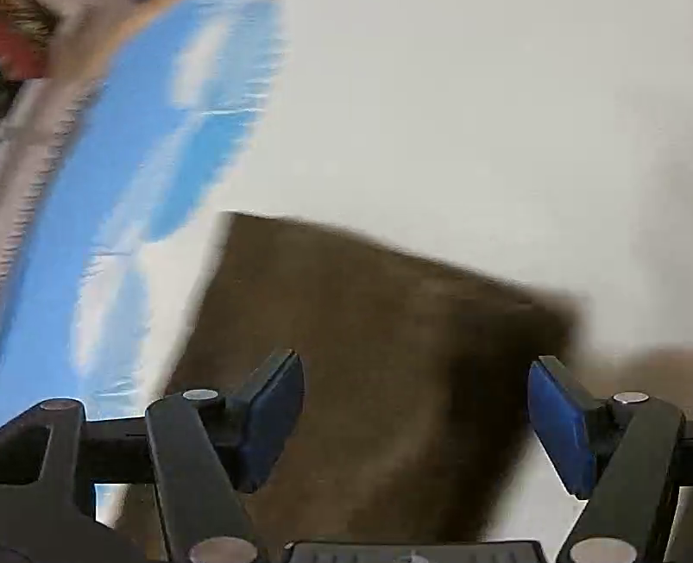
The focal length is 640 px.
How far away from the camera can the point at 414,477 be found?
0.219 meters

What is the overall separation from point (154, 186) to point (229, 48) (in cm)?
16.4

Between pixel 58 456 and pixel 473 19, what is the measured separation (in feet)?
0.999

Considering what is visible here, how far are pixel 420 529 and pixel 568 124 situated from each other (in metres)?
0.164

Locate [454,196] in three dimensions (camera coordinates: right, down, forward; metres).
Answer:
(0.047, -0.037, 0.278)

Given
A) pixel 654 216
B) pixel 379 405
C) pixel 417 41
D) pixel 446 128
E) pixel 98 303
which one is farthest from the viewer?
pixel 98 303

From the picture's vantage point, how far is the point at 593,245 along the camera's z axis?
0.212 metres

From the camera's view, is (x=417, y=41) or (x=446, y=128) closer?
(x=446, y=128)

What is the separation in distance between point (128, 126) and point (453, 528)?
807 millimetres

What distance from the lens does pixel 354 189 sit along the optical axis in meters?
0.345

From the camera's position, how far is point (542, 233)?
0.759ft

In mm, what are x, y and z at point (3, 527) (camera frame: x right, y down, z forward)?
(-38, 28, 60)

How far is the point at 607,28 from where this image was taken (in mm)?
238

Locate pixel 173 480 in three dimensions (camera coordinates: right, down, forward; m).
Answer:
(-0.021, 0.025, 0.075)

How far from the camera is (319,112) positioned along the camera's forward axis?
0.412m

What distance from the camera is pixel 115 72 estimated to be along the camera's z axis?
111.1cm

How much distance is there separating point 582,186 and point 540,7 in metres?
0.109

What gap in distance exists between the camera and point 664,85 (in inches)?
8.15

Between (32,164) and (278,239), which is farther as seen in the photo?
(32,164)

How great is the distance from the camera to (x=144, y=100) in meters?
0.847

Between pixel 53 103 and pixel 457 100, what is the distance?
1425mm

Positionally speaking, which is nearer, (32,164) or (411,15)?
(411,15)

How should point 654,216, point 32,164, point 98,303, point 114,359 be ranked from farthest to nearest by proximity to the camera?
point 32,164
point 98,303
point 114,359
point 654,216
